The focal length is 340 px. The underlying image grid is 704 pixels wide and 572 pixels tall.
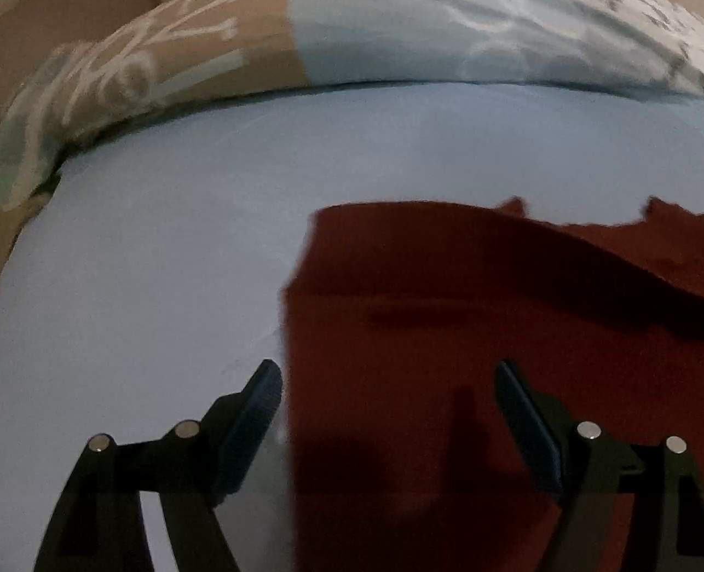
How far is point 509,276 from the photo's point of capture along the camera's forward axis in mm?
159

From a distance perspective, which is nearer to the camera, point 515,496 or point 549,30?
point 515,496

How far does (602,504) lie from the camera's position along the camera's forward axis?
0.043 metres

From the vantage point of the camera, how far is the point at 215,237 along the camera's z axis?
26.6 cm

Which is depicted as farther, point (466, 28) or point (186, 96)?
point (186, 96)

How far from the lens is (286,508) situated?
147mm

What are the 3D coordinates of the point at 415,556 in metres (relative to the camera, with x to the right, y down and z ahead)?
(0.023, 0.115, 0.106)

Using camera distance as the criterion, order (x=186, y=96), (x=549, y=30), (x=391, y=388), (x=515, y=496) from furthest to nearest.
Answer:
(x=186, y=96), (x=549, y=30), (x=391, y=388), (x=515, y=496)

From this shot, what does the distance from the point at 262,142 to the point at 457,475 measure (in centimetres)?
34.9

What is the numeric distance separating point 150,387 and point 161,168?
0.930 feet

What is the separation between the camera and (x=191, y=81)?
1.219 feet

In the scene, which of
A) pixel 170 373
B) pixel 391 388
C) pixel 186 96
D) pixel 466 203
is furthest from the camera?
pixel 186 96

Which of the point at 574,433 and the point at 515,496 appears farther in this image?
the point at 515,496

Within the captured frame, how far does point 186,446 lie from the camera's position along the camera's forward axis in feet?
0.231

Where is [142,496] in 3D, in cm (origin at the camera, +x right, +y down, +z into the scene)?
(-14.0, 13.7, 15.6)

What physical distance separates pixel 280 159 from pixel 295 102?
0.419 feet

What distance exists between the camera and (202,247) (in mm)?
262

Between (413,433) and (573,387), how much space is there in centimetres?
8.5

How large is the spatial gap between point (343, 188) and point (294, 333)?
0.140 m

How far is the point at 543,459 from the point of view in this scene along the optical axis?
0.070m

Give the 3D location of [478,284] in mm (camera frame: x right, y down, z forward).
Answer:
(65, -1, 165)

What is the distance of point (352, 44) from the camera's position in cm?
32.6

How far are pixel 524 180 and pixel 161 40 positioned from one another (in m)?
0.518
